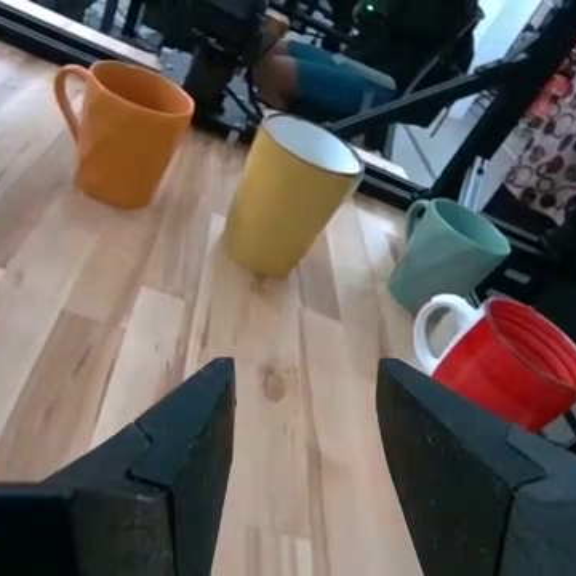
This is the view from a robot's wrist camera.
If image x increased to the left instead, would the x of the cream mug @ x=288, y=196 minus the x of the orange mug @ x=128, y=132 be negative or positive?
Negative.
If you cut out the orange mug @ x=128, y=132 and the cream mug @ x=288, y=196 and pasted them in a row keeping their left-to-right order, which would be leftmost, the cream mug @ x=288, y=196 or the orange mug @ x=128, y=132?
The orange mug.
